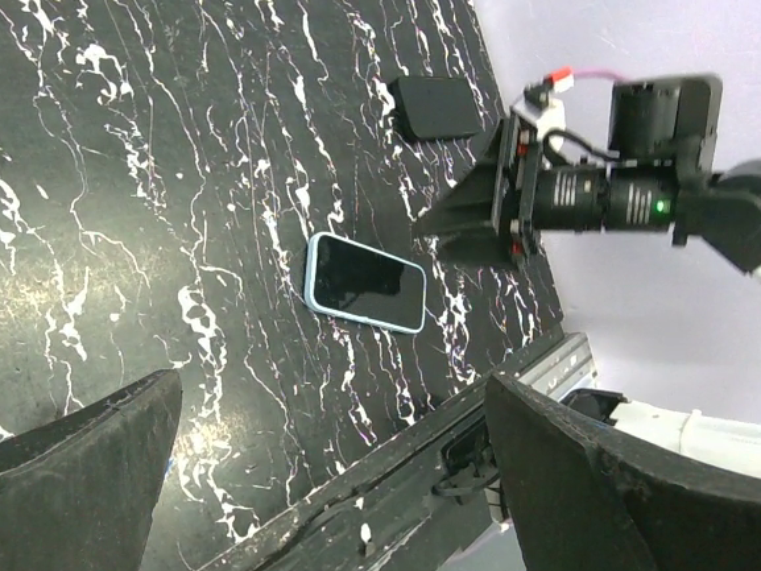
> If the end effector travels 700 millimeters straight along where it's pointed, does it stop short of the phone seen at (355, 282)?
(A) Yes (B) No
B
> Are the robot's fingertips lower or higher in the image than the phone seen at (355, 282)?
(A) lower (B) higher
A
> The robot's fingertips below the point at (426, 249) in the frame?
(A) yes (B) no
A
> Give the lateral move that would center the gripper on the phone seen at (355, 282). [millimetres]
Right 17 millimeters.
